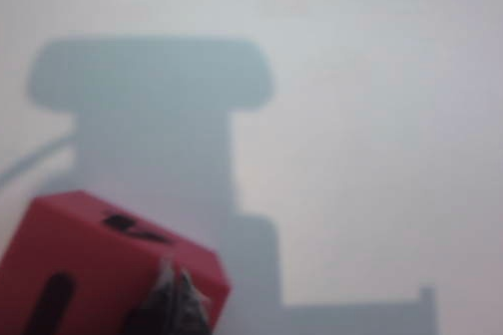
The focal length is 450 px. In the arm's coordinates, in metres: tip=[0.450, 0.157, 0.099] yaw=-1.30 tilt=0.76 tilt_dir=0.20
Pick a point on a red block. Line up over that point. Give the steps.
Red block: at (79, 264)
Spot straight below the gripper: (177, 270)
Error right in the picture ≈ -0.023 m
Error up in the picture ≈ 0.002 m
Picture right, in the arm's axes = (cos(yaw), sin(yaw)) = (cos(-1.30), sin(-1.30)) = (0.267, -0.964)
Picture up, in the arm's axes = (-sin(yaw), cos(yaw)) = (0.964, 0.267)
Move = error right * picture right + error up * picture up = -0.023 * (0.267, -0.964) + 0.002 * (0.964, 0.267) = (-0.004, 0.023) m
Target = tip + move = (0.450, 0.157) + (-0.004, 0.023) = (0.446, 0.180) m
Length of the move = sqrt((-0.004)^2 + 0.023^2) = 0.023 m
Lined up before the move (within 0.02 m)? 0.023 >= 0.02, so no
